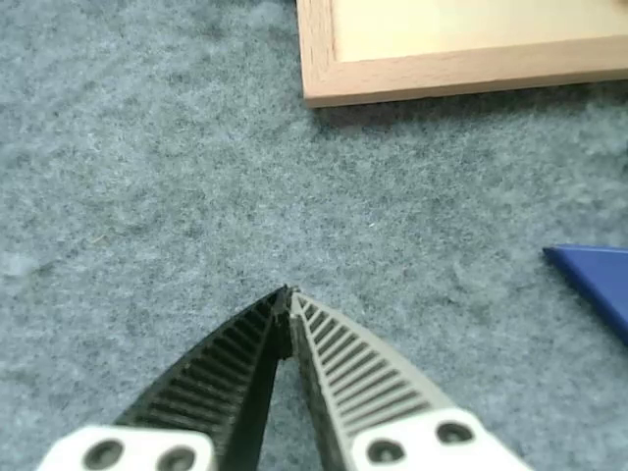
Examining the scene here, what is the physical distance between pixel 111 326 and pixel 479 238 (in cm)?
11.2

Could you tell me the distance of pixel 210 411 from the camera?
83 mm

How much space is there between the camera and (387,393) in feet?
0.276

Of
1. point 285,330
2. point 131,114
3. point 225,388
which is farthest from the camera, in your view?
point 131,114

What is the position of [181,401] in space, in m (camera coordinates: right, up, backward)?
(-0.026, -0.032, -0.086)

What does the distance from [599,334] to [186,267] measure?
12.0 centimetres

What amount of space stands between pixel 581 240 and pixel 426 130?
54 millimetres

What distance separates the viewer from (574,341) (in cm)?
12.5

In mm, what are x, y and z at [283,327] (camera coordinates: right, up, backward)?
(-8, -24, -117)

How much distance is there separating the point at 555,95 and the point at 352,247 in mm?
74

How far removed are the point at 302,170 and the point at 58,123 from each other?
7.8cm

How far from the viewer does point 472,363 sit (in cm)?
12.6

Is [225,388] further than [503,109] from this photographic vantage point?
No

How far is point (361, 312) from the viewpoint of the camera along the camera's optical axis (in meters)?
0.129

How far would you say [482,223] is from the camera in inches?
5.05

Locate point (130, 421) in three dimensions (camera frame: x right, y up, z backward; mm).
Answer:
(-33, -34, -81)

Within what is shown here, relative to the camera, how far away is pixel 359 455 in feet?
0.224

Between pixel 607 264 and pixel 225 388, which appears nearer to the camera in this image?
pixel 225 388

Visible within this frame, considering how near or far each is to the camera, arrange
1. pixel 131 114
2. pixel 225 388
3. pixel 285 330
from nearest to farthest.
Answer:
pixel 225 388 < pixel 285 330 < pixel 131 114

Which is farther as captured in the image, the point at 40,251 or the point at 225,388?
the point at 40,251

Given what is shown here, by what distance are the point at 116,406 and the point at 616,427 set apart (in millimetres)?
144

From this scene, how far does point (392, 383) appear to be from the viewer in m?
0.087

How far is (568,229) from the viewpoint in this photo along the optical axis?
0.127 meters
